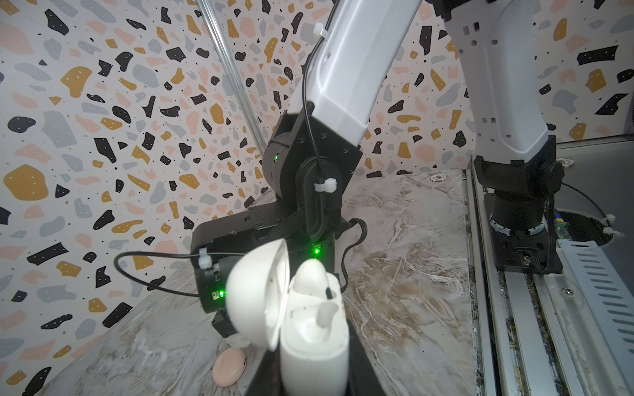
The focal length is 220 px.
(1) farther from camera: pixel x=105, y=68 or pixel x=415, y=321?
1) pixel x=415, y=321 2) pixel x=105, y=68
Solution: 2) pixel x=105, y=68
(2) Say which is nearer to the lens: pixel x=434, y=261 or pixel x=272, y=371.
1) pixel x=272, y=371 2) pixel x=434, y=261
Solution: 1) pixel x=272, y=371
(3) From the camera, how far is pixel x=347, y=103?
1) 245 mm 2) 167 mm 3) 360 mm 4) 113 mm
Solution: 2) 167 mm
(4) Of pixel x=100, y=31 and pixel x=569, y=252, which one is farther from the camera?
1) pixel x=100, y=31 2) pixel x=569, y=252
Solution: 1) pixel x=100, y=31
